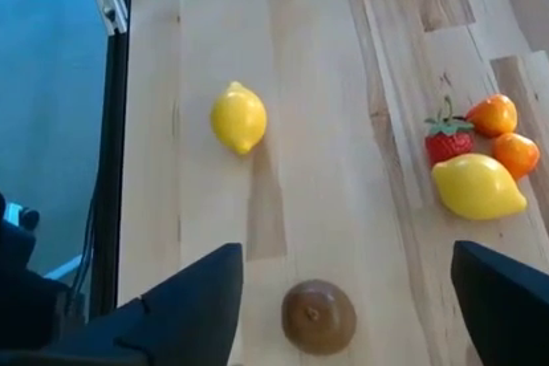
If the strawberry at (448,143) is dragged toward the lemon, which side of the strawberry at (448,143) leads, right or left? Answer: left
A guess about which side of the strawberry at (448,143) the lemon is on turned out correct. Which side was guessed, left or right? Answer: left
